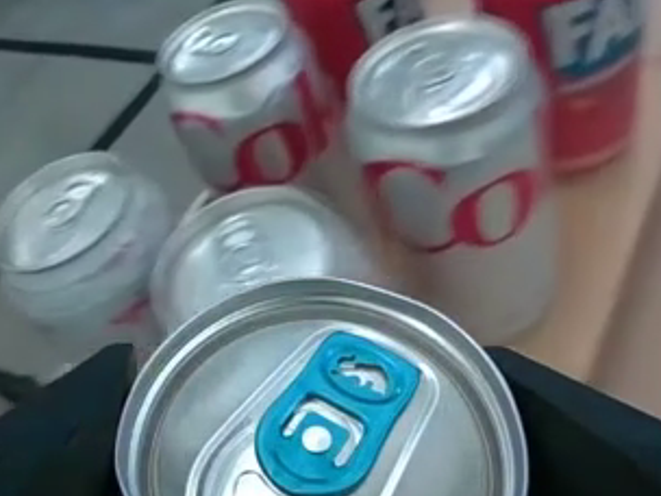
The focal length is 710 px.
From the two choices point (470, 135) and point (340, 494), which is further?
point (470, 135)

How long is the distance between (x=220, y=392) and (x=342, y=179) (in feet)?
0.788

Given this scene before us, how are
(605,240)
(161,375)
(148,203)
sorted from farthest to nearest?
(605,240) > (148,203) > (161,375)

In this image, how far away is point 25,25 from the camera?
283.6cm

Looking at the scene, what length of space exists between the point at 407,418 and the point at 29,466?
0.046 meters

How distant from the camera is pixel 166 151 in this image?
1964 millimetres

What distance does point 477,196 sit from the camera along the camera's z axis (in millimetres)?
232

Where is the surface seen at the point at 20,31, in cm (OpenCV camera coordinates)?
(-130.1, -91.0, 281.9)

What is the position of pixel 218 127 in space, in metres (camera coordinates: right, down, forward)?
(-0.045, -0.048, 0.277)

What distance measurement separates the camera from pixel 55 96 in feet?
7.814

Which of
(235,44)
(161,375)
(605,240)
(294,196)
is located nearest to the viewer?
(161,375)

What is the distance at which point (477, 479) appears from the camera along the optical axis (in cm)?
8.7

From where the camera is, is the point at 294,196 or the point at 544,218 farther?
the point at 544,218

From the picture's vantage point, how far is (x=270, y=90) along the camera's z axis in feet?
0.898

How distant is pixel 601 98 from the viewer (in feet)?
1.033

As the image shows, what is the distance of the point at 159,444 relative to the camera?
87mm

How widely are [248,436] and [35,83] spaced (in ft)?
8.877

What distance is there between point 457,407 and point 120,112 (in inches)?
88.16

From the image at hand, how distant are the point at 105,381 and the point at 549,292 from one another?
0.761ft

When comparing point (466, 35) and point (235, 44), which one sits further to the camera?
point (235, 44)

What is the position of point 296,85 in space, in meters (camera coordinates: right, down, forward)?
(-0.014, -0.064, 0.280)

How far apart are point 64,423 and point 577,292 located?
26.9cm

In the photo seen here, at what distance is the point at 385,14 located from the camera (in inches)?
12.77
